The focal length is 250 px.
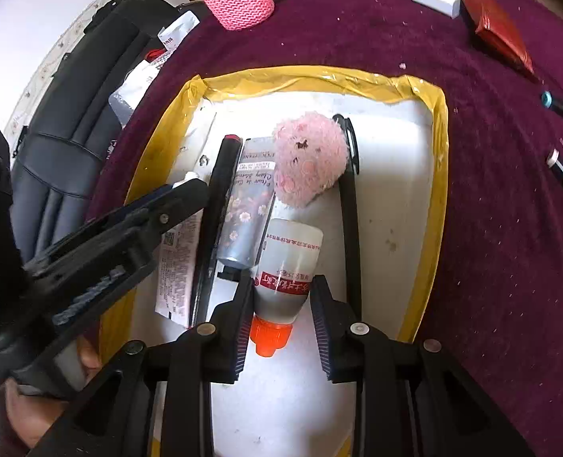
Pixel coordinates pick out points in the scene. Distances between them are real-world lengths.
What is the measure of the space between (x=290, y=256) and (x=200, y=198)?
64mm

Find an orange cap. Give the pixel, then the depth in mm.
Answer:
(271,335), 114 mm

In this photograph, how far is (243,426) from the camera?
0.412 ft

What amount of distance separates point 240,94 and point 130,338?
0.701 ft

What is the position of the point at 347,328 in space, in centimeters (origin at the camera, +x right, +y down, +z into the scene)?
(2.3, 3.5, 8.0)

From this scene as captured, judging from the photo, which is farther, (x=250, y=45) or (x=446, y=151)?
(x=250, y=45)

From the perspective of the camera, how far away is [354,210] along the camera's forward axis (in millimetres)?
129

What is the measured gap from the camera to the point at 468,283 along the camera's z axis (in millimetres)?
109

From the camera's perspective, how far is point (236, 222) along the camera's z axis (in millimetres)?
143

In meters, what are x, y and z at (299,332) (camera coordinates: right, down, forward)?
(0.010, 0.059, 0.131)

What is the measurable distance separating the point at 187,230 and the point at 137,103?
0.872m

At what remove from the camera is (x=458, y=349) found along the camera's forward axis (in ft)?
0.336

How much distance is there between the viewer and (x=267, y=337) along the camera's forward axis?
0.114 m

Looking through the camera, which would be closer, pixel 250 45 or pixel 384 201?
pixel 384 201

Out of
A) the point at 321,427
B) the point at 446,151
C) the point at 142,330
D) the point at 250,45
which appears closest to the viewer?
the point at 446,151

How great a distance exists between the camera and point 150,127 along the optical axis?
0.236 m

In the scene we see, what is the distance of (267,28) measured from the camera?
214 millimetres

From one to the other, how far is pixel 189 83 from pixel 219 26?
196mm
